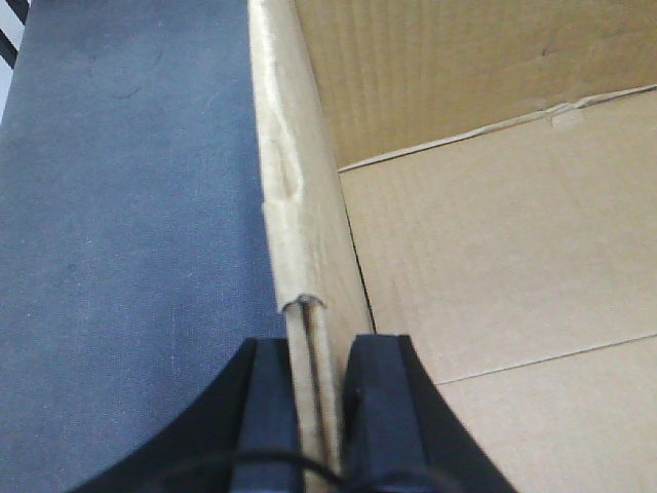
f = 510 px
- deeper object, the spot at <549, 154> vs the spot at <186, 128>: spot at <186, 128>
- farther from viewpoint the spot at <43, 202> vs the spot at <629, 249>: spot at <43, 202>
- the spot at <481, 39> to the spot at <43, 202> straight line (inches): 19.4
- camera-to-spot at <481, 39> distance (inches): 10.6
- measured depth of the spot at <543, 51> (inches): 11.3
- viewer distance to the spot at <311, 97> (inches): 8.1
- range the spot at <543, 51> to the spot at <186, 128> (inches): 16.0
